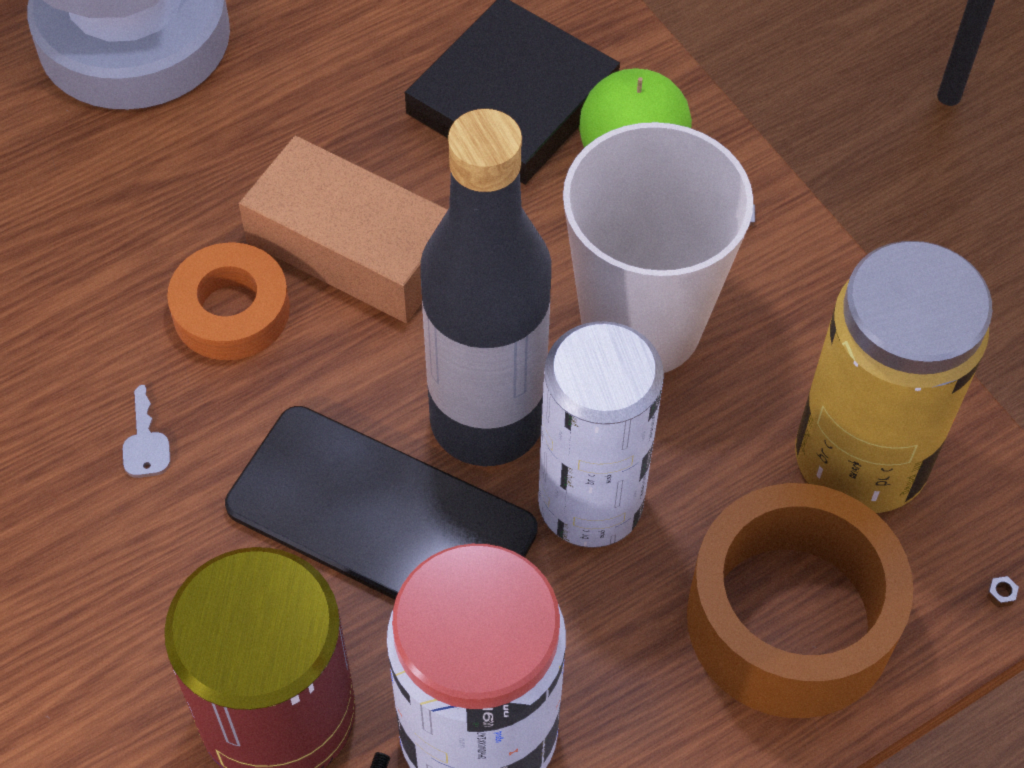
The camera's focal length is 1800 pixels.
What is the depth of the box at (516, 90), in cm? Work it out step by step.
Physical size ~ 8.9 cm
Endpoints: (448, 49), (577, 126)
Size in pixels = sqrt((577 - 448)**2 + (126 - 49)**2) = 150 px
Depth = focal length * physical size / size in pixels = 1800 * 8.9 / 150 = 106.8 cm
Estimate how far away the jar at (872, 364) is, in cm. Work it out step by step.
Physical size ~ 6.7 cm
Endpoints: (824, 343), (961, 402)
Size in pixels = sqrt((961 - 824)**2 + (402 - 343)**2) = 149 px
Depth = focal length * physical size / size in pixels = 1800 * 6.7 / 149 = 80.9 cm
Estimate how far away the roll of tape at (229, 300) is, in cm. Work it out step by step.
Physical size ~ 6.1 cm
Endpoints: (170, 311), (286, 291)
Size in pixels = sqrt((286 - 170)**2 + (311 - 291)**2) = 118 px
Depth = focal length * physical size / size in pixels = 1800 * 6.1 / 118 = 93.1 cm
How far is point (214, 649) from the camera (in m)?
0.752
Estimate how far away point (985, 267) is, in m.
1.981
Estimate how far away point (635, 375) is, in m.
0.794
